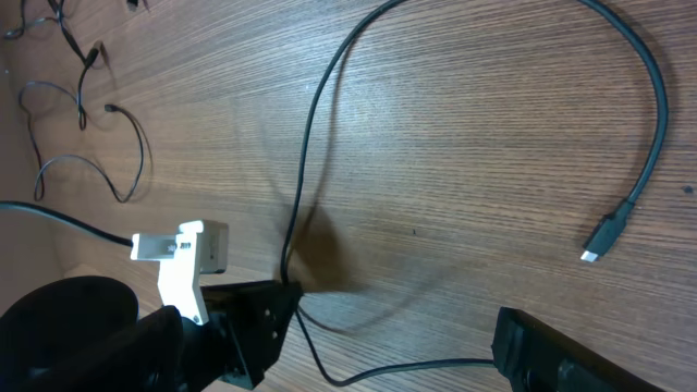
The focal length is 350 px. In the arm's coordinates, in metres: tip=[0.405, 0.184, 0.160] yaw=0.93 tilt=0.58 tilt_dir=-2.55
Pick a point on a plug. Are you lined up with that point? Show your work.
Plug: at (608, 230)
Going straight down, the gripper lands at: (479, 195)
Gap right in the picture ≈ 0.071 m
Gap up in the picture ≈ -0.010 m
Picture right, in the arm's axes = (cos(yaw), sin(yaw)) = (cos(0.93), sin(0.93)) = (0.598, 0.802)
Picture up, in the arm's axes = (-sin(yaw), cos(yaw)) = (-0.802, 0.598)
Move = gap right × picture right + gap up × picture up = 0.071 × (0.598, 0.802) + (-0.010) × (-0.802, 0.598) = (0.050, 0.051) m
Goal = tip + move = (0.405, 0.184) + (0.050, 0.051) = (0.455, 0.235) m
Length of the move = √(0.050² + 0.051²) = 0.071 m
Lined up (within 0.02 m)? 0.071 ≥ 0.02, so no
